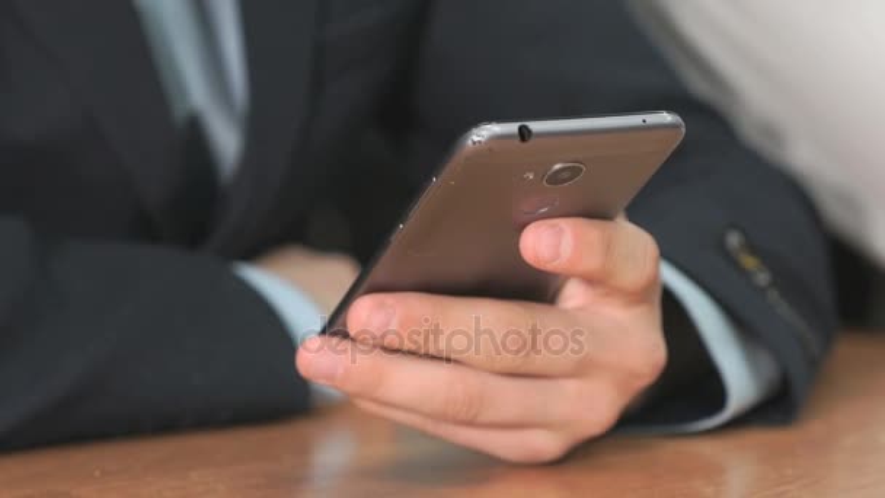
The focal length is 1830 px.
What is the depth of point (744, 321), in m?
0.71
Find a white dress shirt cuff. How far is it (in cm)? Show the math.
Position in the image: (724, 353)
Endpoints: (665, 261), (748, 409)
Size in the image = sqrt((748 - 665)**2 + (409 - 261)**2) = 170 px
Real size ~ 6.6 cm
Distance = focal length * real size / size in the image = 1830 * 6.6 / 170 = 71.0 cm
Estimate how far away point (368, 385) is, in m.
0.61
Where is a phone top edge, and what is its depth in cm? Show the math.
Position in the image: (574, 125)
Endpoints: (460, 140), (681, 120)
Size in the image = sqrt((681 - 460)**2 + (140 - 120)**2) = 222 px
Real size ~ 6.8 cm
Distance = focal length * real size / size in the image = 1830 * 6.8 / 222 = 56.1 cm
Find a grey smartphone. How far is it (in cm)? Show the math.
Position in the image: (511, 203)
Endpoints: (325, 328), (671, 112)
Size in the image = sqrt((671 - 325)**2 + (328 - 112)**2) = 408 px
Real size ~ 13.0 cm
Distance = focal length * real size / size in the image = 1830 * 13.0 / 408 = 58.3 cm
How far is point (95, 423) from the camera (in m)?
0.66
